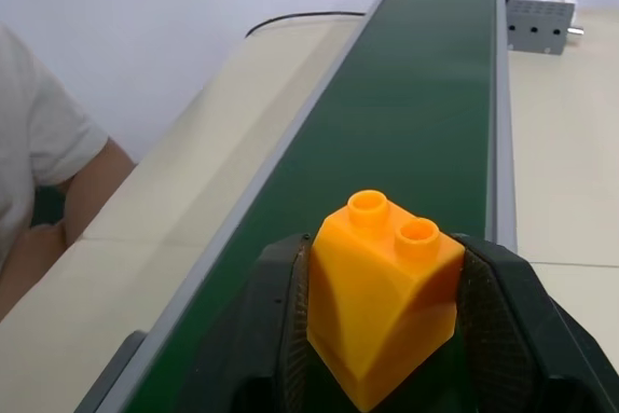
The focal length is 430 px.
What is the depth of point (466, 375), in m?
0.09
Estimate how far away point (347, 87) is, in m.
0.19
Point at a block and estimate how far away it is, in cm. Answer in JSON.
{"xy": [381, 294], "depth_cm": 8.5}
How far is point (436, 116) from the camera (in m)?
0.17
